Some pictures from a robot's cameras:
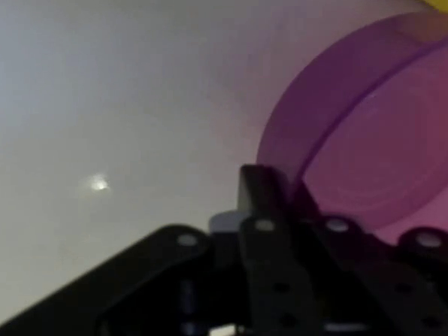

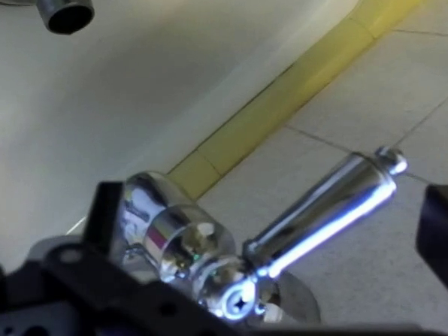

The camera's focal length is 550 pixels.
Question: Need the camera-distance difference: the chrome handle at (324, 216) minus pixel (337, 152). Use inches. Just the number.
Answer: -6.5

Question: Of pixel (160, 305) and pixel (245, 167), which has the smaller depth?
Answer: pixel (160, 305)

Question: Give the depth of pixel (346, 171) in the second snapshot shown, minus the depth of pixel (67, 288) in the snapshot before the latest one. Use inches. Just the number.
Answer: 3.5

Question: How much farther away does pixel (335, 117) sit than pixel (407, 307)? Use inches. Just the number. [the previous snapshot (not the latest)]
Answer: 1.9

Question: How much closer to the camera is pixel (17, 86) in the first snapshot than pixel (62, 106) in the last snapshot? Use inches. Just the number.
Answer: 12.3

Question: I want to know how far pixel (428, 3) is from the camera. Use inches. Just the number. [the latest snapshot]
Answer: 16.7

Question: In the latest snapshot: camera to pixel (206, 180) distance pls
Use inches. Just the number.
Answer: 15.5

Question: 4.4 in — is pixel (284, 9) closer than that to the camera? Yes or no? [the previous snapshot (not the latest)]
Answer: no

